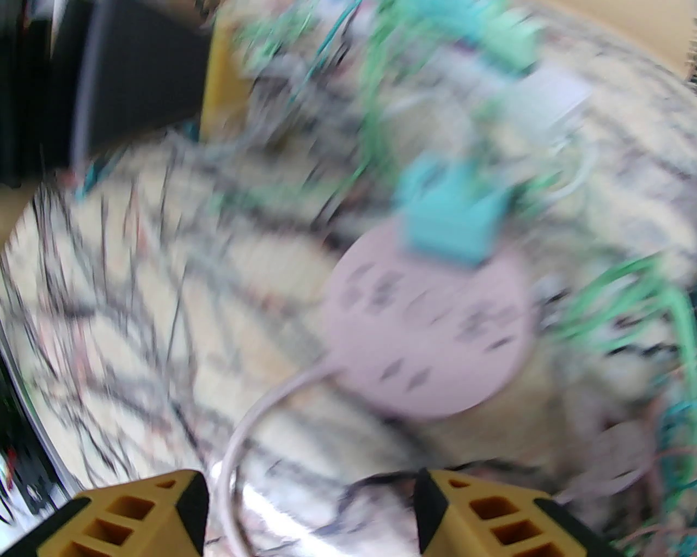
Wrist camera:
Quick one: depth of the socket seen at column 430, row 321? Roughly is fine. 6in
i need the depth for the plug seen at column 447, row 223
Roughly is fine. 5in
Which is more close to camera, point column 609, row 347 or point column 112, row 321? Point column 609, row 347
